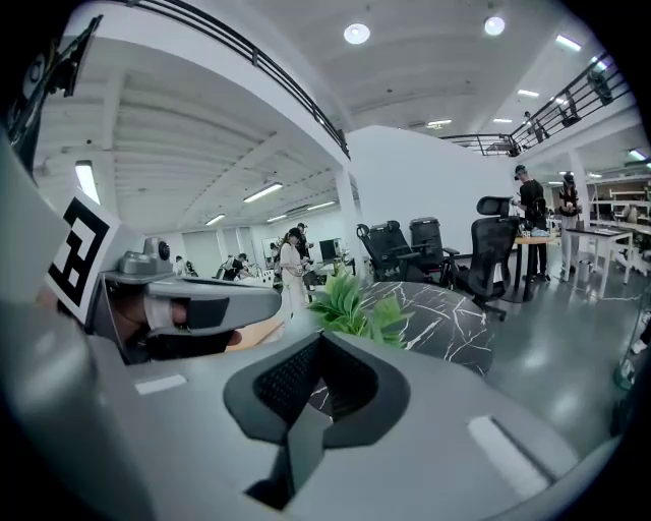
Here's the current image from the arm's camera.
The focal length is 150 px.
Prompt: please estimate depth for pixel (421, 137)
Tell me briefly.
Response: 2.74 meters, roughly.

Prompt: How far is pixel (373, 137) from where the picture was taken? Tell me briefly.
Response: I'd estimate 3.20 meters.

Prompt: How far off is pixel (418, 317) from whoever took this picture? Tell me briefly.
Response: It's about 0.52 meters away.

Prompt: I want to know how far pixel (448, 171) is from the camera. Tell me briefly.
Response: I'd say 2.65 meters.

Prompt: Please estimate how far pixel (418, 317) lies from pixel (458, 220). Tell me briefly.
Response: It's about 3.56 meters.

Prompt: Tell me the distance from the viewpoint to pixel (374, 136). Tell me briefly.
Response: It's about 3.18 meters away.

